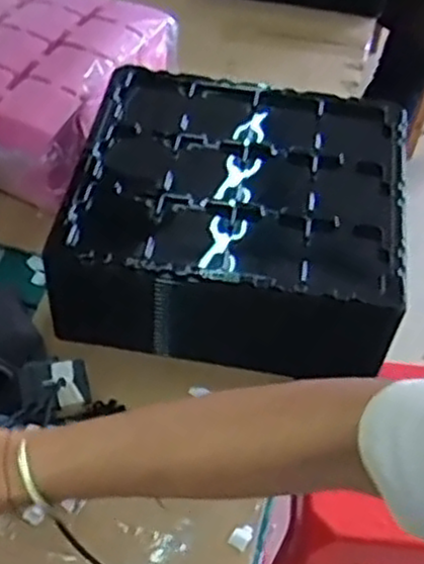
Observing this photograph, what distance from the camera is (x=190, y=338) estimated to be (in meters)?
0.84

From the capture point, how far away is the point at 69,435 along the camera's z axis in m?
0.46

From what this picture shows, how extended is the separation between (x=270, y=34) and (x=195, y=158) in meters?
0.52

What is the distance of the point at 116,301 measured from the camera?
818 mm

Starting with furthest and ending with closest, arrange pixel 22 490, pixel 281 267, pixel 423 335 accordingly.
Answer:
pixel 423 335 > pixel 281 267 > pixel 22 490

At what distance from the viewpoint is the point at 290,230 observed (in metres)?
0.83

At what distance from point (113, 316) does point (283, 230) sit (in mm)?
207

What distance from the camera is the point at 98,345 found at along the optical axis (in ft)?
2.88

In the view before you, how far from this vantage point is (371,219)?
850 millimetres

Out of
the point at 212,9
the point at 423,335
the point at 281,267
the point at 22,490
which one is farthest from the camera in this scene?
the point at 423,335

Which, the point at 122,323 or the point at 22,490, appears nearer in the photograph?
the point at 22,490

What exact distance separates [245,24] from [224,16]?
4.2 cm

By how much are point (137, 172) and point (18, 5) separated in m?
0.37

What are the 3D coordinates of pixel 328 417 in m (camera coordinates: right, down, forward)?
(0.066, 0.077, 0.439)

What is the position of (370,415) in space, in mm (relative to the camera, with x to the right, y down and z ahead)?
(83, 70, 406)

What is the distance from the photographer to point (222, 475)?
1.474 ft

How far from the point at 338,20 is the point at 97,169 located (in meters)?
0.69

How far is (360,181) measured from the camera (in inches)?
35.10

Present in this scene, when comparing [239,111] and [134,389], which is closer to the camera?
[134,389]

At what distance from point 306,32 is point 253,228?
62.9 cm

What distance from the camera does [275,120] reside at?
3.125 ft

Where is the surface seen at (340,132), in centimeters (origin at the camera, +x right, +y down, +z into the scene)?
(15.2, -17.7, 92.7)

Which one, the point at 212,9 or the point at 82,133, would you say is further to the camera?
the point at 212,9
